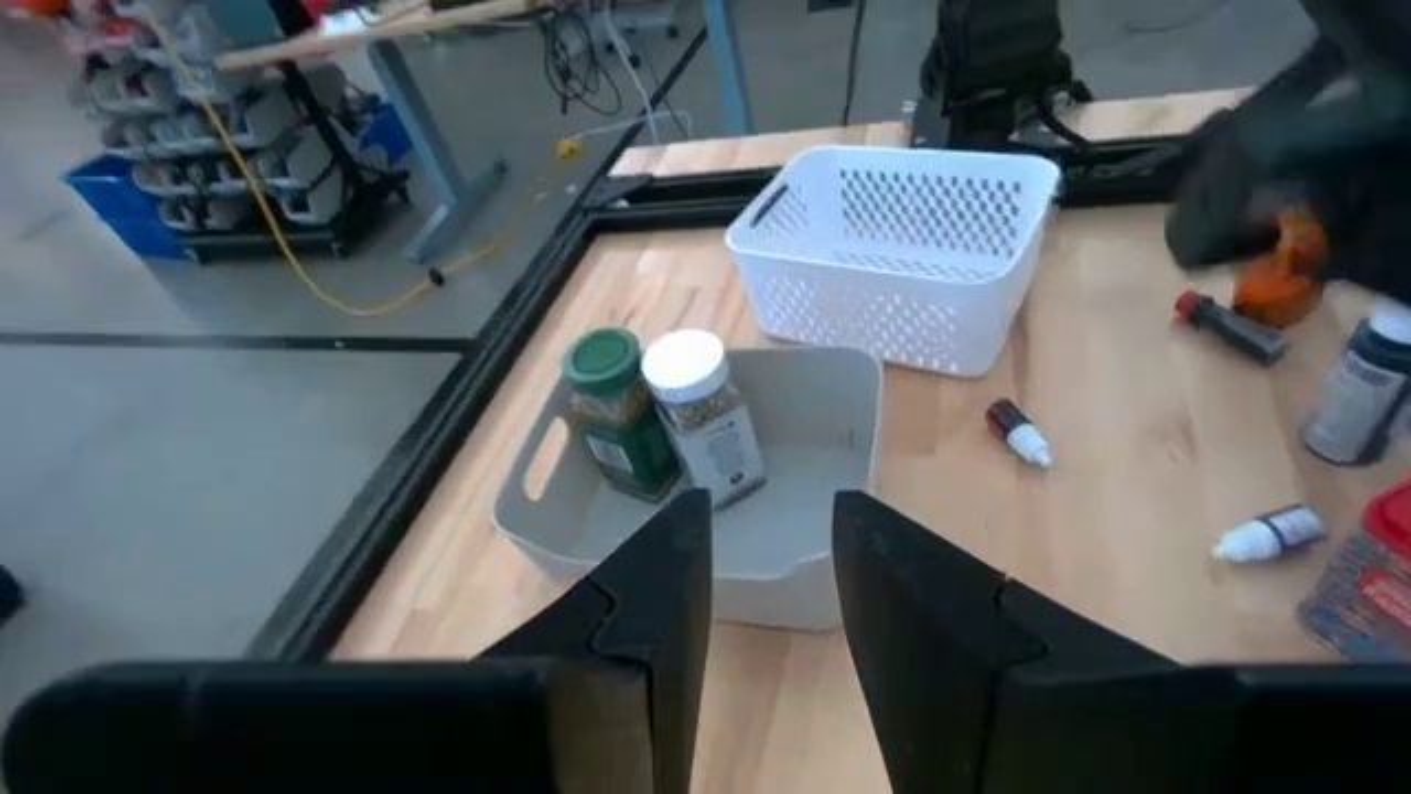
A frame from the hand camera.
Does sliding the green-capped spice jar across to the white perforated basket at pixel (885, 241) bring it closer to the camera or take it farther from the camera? farther
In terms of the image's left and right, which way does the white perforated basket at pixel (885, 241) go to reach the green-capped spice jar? left
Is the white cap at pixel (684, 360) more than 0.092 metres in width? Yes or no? no
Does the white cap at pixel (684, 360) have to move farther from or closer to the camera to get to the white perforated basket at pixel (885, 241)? farther
